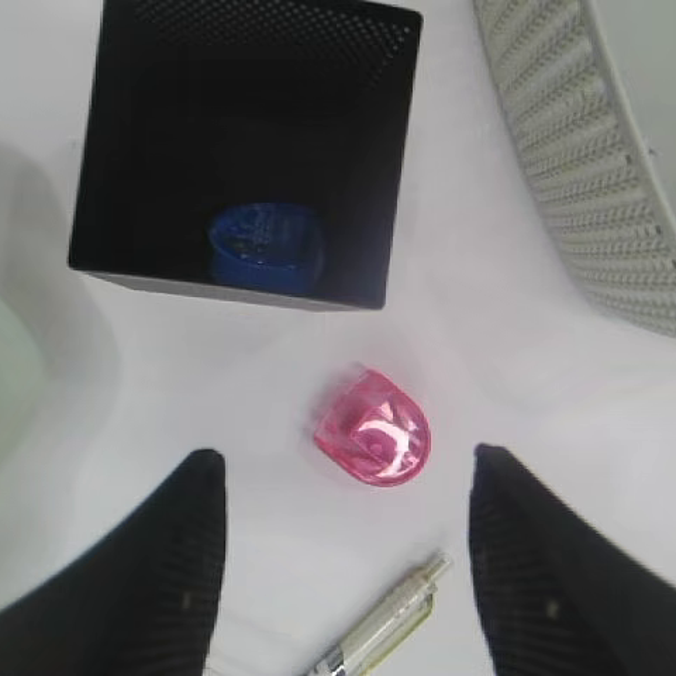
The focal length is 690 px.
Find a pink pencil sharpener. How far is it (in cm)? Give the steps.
Position in the image: (372, 427)
Endpoints: (343, 470), (408, 394)
Apparent size = sqrt((408 - 343)^2 + (470 - 394)^2) = 100 px
Physical size: about 3.6 cm
Depth = focal length * physical size / apparent size = 690 * 3.6 / 100 = 24.8 cm
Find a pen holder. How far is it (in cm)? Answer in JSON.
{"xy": [247, 148], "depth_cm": 25.4}
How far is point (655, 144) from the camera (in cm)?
29.1
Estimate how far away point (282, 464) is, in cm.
26.5
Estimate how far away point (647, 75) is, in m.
0.291
